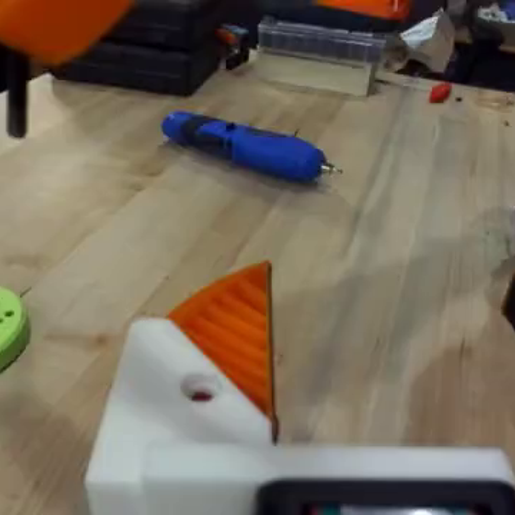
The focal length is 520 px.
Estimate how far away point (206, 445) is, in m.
0.111
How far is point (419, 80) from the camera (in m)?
0.913
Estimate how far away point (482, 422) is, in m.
0.346
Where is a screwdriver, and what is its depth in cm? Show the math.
Location: (282, 156)
Opposite edges: (246, 166), (256, 129)
Size in pixels = √((256 - 246)² + (166 - 129)²) = 38 px
Physical size ≈ 4.3 cm
Depth = focal length × physical size / size in pixels = 520 × 4.3 / 38 = 58.8 cm
